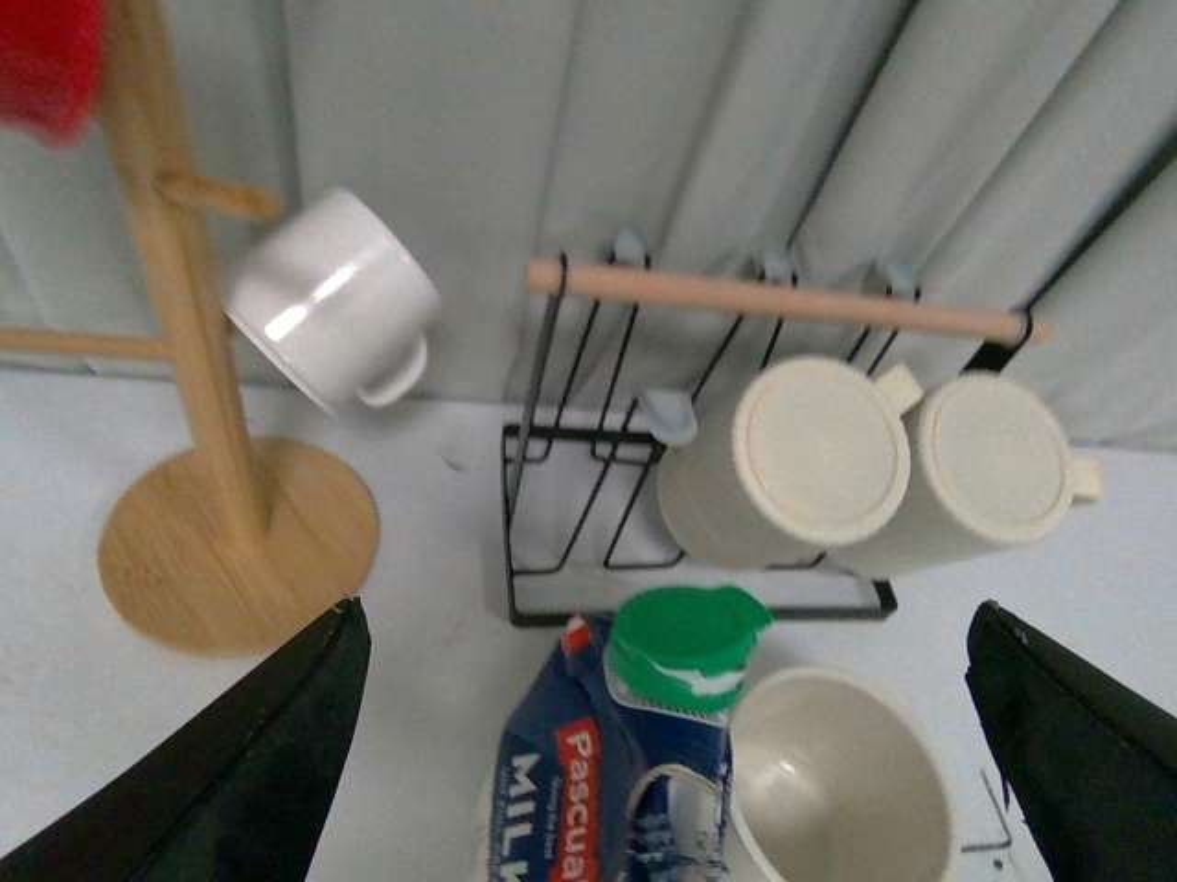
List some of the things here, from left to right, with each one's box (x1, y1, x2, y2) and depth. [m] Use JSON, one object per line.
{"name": "wooden mug tree", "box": [0, 0, 379, 654], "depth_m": 0.353}
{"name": "white mug", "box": [224, 189, 440, 412], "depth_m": 0.277}
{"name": "black wire dish rack", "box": [500, 255, 1032, 627], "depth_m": 0.422}
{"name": "white mug", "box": [658, 356, 921, 568], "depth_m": 0.277}
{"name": "white mug", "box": [725, 667, 958, 882], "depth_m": 0.330}
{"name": "white mug", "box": [831, 371, 1102, 579], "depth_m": 0.297}

